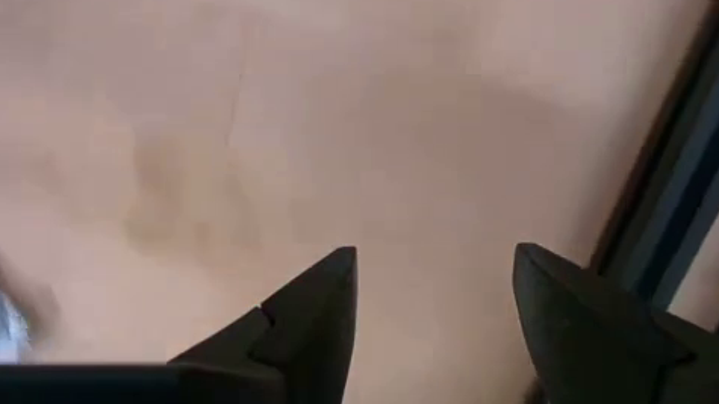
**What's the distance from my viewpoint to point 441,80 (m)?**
0.155 m

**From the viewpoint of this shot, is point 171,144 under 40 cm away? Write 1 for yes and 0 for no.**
1

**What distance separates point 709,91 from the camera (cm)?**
13.8 cm

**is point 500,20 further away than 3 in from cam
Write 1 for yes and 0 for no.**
1

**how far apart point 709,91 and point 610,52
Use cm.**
3.0 cm

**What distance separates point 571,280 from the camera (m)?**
0.083 m

